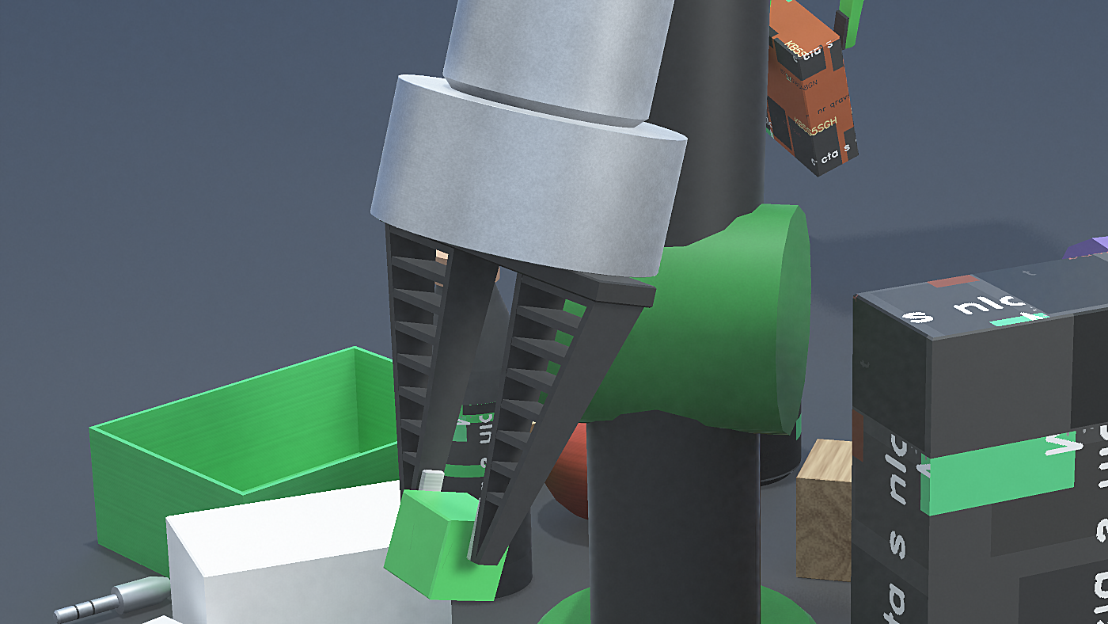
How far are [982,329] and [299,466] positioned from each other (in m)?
0.52

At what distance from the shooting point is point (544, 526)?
1.40m

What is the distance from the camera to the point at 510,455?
83.3 cm

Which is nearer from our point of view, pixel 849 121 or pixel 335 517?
pixel 335 517

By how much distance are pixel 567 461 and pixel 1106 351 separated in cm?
37.4

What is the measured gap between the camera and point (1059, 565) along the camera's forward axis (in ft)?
3.50

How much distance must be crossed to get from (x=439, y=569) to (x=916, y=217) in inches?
41.77

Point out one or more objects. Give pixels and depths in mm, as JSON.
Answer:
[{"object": "block", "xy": [439, 548], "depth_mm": 834}, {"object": "box", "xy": [808, 89], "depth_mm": 1683}]

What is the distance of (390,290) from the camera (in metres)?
0.87

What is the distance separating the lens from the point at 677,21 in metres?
1.12

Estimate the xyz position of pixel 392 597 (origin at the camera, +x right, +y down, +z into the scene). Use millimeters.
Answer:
(-66, 117, 1230)

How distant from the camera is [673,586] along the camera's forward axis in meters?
1.16

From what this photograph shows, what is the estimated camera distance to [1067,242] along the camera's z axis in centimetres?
179.8

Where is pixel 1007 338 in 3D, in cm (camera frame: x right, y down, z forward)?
(15.7, 0.9, 103.0)

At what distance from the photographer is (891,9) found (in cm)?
239.7

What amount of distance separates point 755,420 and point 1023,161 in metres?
0.88

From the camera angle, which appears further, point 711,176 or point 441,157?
point 711,176

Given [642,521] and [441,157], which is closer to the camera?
[441,157]
